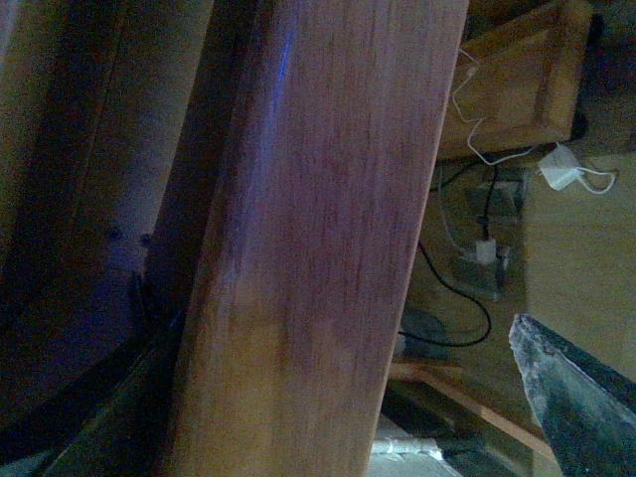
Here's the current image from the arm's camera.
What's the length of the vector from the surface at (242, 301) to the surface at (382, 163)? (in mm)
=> Best guess: 38 millimetres.
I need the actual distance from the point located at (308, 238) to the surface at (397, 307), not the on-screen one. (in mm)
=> roughly 25 millimetres
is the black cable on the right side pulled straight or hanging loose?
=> It's hanging loose in a curve.
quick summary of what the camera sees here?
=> A dim, tilted close-up of wooden furniture, with white and black cables, a white adapter and wall outlets behind it on the right.
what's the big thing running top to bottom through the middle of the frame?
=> a reddish-brown wooden board or beam
